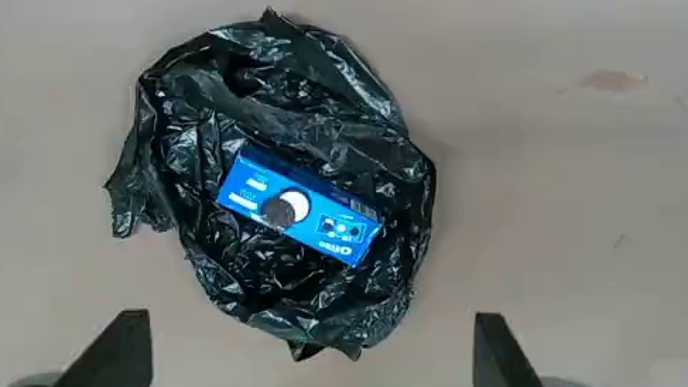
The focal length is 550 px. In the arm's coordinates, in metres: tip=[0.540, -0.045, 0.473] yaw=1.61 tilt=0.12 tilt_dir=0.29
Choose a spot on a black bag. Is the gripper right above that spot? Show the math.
Black bag: at (271, 82)
Where the gripper would land: (330, 97)
Gap right in the picture ≈ -0.056 m
Gap up in the picture ≈ 0.015 m
Picture right, in the arm's axes = (cos(yaw), sin(yaw)) = (cos(1.61), sin(1.61)) = (-0.039, 0.999)
Picture up, in the arm's axes = (-sin(yaw), cos(yaw)) = (-0.999, -0.039)
Move = gap right × picture right + gap up × picture up = -0.056 × (-0.039, 0.999) + 0.015 × (-0.999, -0.039) = (-0.013, -0.057) m
New position = tip + move = (0.540, -0.045) + (-0.013, -0.057) = (0.527, -0.102) m
Distance to move = √((-0.013)² + (-0.057)²) = 0.058 m
Lined up (within 0.02 m)? 0.058 ≥ 0.02, so no
